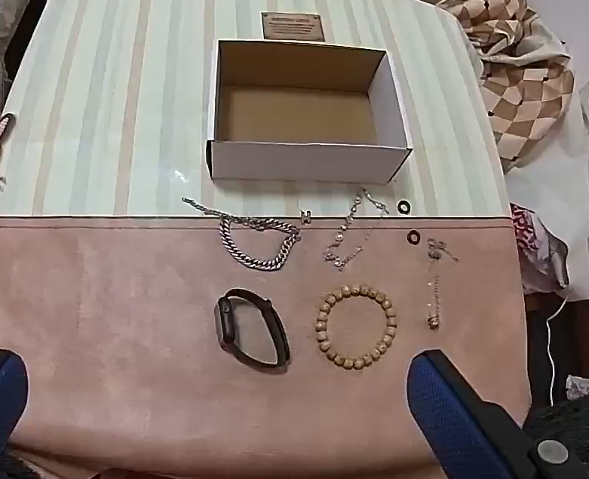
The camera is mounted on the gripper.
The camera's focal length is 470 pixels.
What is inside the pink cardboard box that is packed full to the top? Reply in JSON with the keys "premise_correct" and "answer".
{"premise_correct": false, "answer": "The cardboard box is white on the outside, and it is empty."}

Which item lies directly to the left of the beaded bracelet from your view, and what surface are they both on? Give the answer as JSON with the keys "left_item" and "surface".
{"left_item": "watch", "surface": "pinkish-brown cover"}

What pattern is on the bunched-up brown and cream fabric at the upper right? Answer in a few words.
A checkered pattern

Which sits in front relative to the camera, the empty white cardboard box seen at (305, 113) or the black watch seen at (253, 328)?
the black watch

